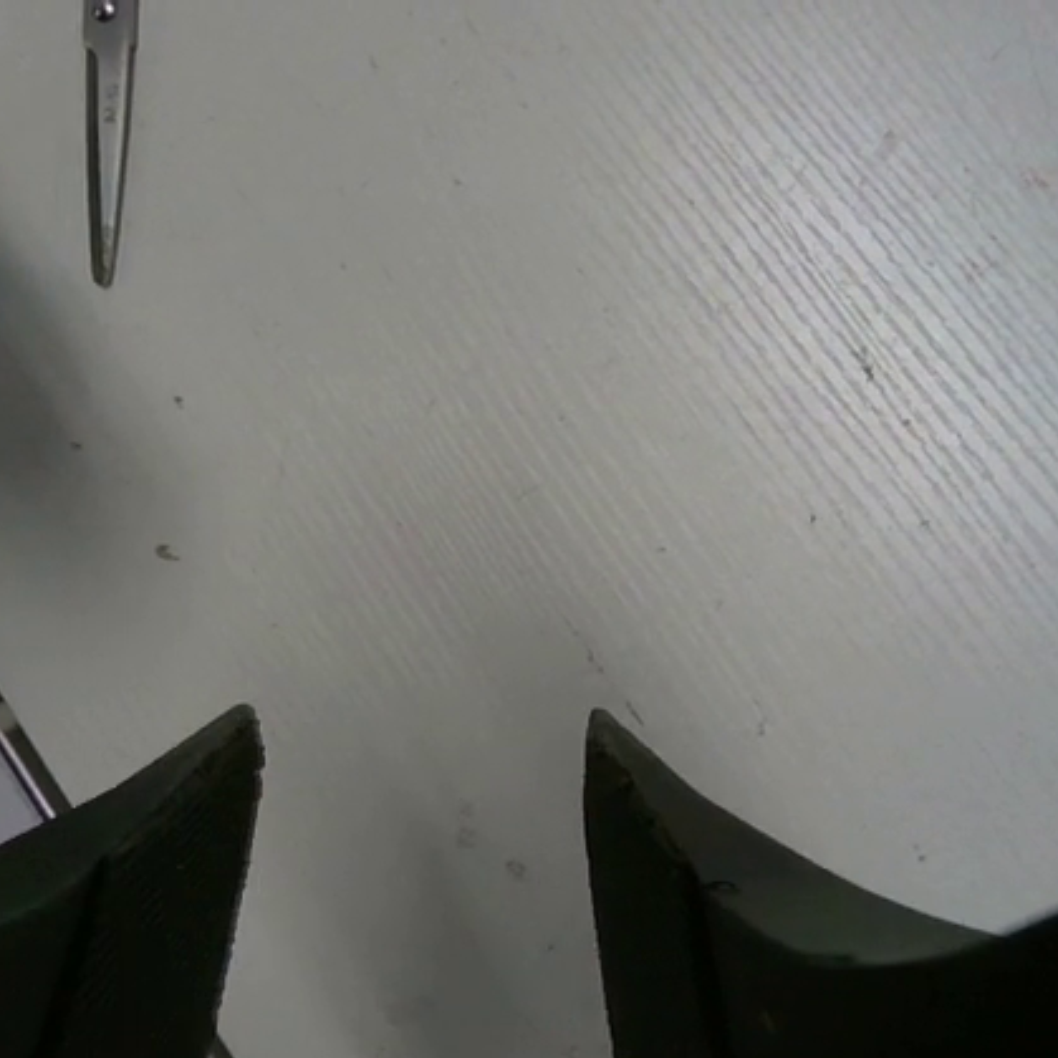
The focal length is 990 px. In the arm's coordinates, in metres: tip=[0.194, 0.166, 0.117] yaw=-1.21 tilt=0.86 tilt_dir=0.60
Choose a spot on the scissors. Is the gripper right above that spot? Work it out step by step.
Scissors: pixel (102, 44)
Going straight down, the gripper lands at: (547, 660)
Error right in the picture: about -0.123 m
Error up in the picture: about 0.165 m
Picture right, in the arm's axes = (cos(yaw), sin(yaw)) = (cos(-1.21), sin(-1.21)) = (0.353, -0.936)
Picture up, in the arm's axes = (-sin(yaw), cos(yaw)) = (0.936, 0.353)
Move = error right * picture right + error up * picture up = -0.123 * (0.353, -0.936) + 0.165 * (0.936, 0.353) = (0.111, 0.173) m
Target = tip + move = (0.194, 0.166) + (0.111, 0.173) = (0.305, 0.339) m
Length of the move = sqrt(0.111^2 + 0.173^2) = 0.206 m
Lined up (within 0.02 m)? 0.206 >= 0.02, so no
